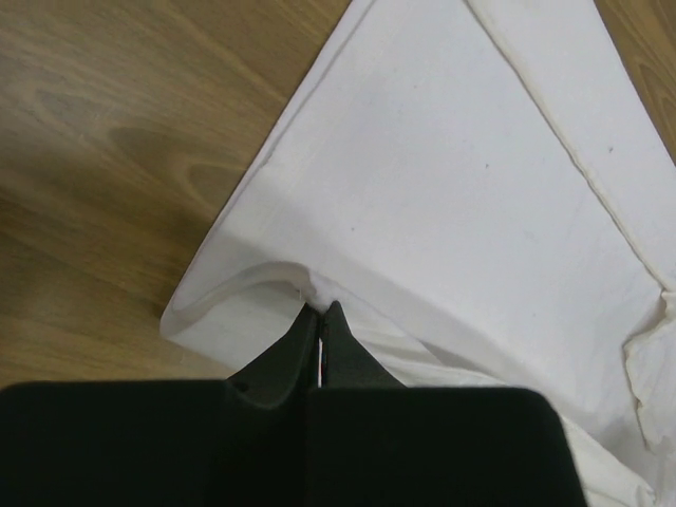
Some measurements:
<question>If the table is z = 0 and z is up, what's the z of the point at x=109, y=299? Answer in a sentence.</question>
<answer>Its height is 0.0 centimetres.</answer>
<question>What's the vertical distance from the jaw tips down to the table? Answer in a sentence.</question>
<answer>The drop is 7.9 centimetres.</answer>
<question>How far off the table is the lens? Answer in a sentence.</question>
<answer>The camera is at 20.8 centimetres.</answer>
